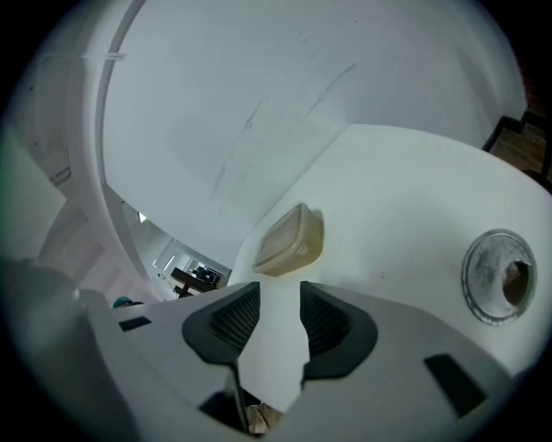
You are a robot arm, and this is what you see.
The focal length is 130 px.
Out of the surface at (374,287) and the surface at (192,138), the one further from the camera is the surface at (192,138).
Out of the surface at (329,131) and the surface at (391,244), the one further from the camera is the surface at (329,131).
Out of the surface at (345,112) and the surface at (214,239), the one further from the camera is the surface at (214,239).
